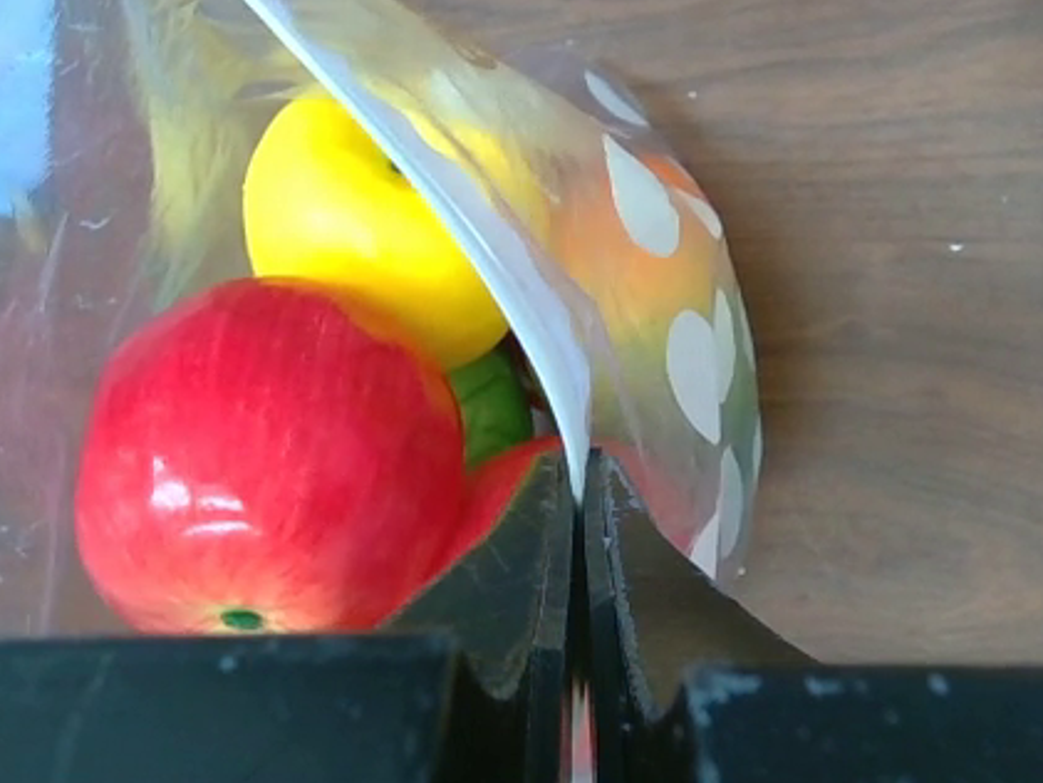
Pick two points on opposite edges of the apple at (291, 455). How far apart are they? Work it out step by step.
Real size ≈ 7.3 cm
Endpoints: (82, 455), (462, 455)
Size in the image = 462 - 82 = 380 px
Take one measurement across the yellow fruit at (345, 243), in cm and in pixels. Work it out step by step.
Real size ≈ 6.5 cm
Endpoints: (261, 145), (452, 366)
Size in the image = sqrt((452 - 261)^2 + (366 - 145)^2) = 292 px
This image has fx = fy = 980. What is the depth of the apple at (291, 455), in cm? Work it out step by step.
Depth = focal length * real size / size in the image = 980 * 7.3 / 380 = 18.8 cm
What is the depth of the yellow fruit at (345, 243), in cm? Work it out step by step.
Depth = focal length * real size / size in the image = 980 * 6.5 / 292 = 21.8 cm
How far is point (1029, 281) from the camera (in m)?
0.315
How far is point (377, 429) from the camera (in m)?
0.188
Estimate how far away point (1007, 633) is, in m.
0.331
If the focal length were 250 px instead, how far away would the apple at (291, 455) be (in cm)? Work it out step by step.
Depth = focal length * real size / size in the image = 250 * 7.3 / 380 = 4.8 cm
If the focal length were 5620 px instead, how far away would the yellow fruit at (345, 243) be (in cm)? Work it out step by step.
Depth = focal length * real size / size in the image = 5620 * 6.5 / 292 = 125.1 cm
